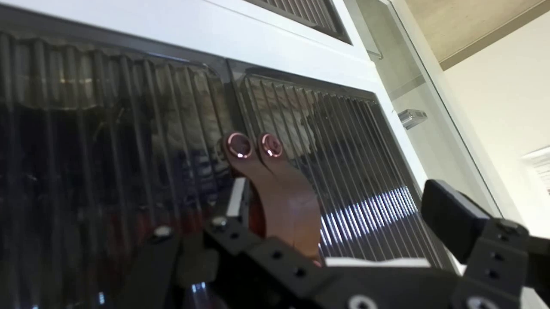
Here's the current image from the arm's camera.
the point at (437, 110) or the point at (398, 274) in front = point at (398, 274)
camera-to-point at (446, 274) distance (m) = 0.094
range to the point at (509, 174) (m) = 2.574
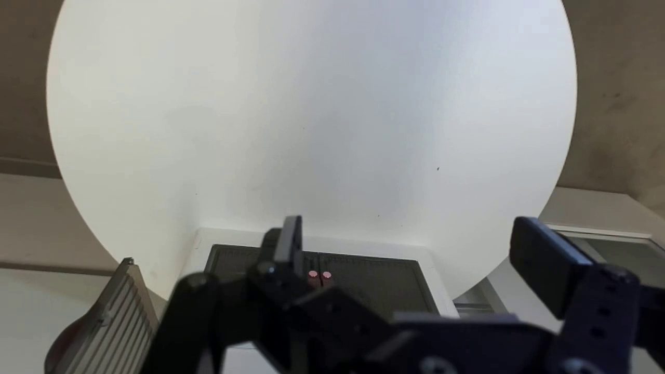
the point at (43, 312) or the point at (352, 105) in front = point at (352, 105)
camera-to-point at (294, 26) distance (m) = 0.588
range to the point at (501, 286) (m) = 0.966
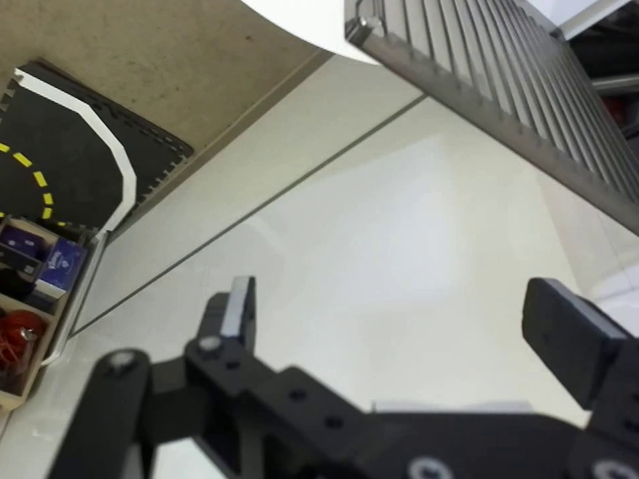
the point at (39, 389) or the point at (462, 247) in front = point at (462, 247)
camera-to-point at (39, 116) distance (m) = 1.692
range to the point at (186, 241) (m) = 1.586
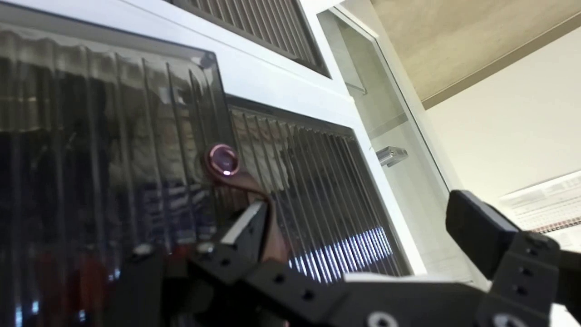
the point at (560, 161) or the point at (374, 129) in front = point at (374, 129)
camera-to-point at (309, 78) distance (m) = 0.331
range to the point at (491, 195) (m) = 2.743
